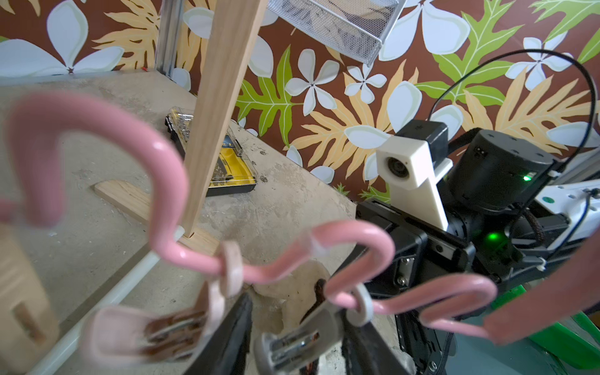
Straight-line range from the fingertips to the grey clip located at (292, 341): 14 mm.
